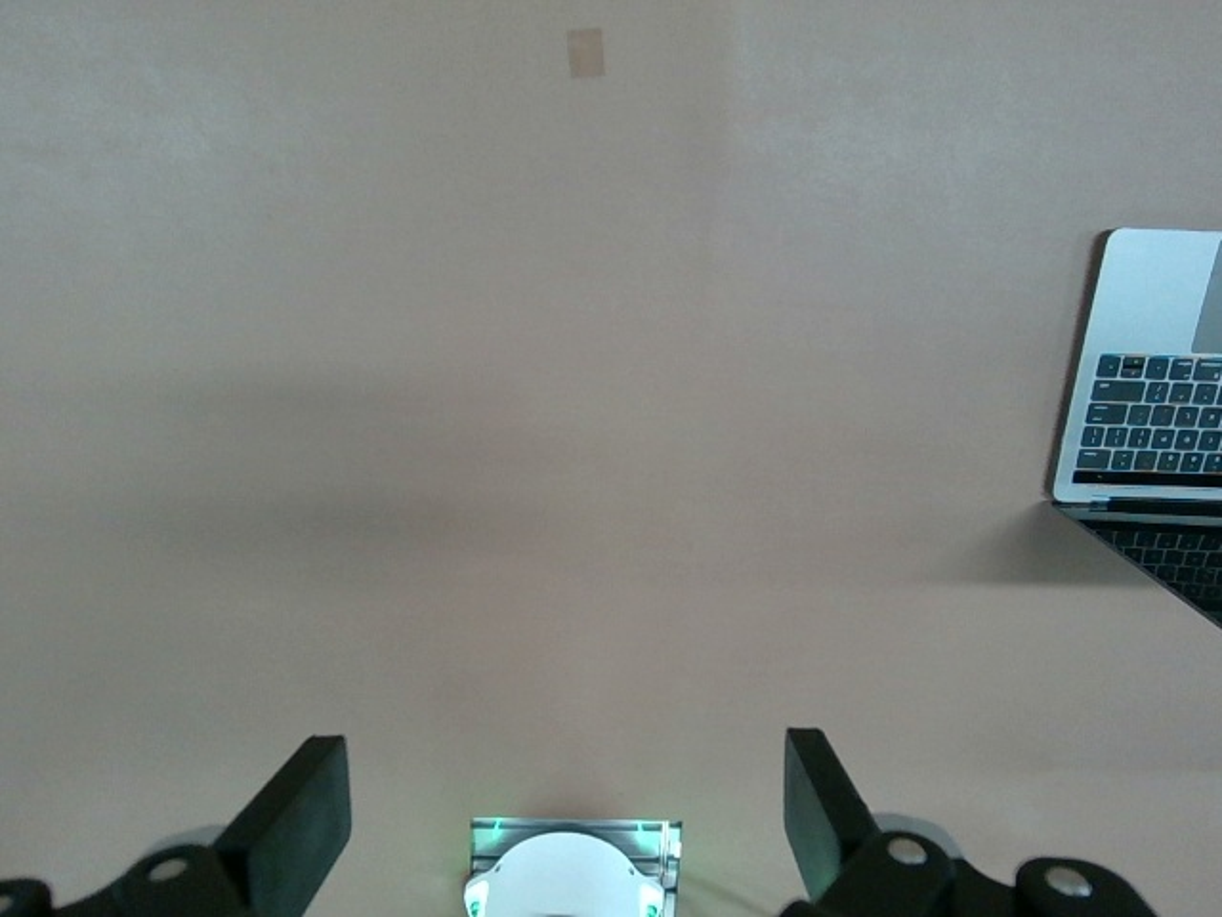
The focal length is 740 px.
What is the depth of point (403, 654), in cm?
63.0
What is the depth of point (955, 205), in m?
0.530
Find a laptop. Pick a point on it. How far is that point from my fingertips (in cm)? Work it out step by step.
Where the fingertips would meet: at (570, 746), depth ≈ 16.4 cm
Laptop: at (1138, 457), depth ≈ 58.1 cm
Forward = object depth − fingertip depth = 58.1 − 16.4 = 41.7 cm
Right of the fingertips ≈ 42.4 cm
Down from the fingertips ≈ -7.0 cm
Total distance = √(forward² + right² + down²) = √(41.7² + 42.4² + (-7.0)²) = 59.9 cm
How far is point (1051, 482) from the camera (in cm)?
59.0
